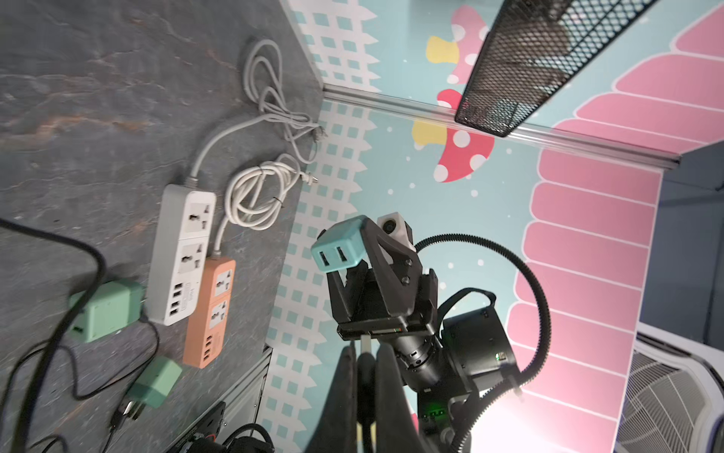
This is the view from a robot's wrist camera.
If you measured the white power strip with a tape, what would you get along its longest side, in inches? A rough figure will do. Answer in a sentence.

Tip to tip, the white power strip measures about 6 in.

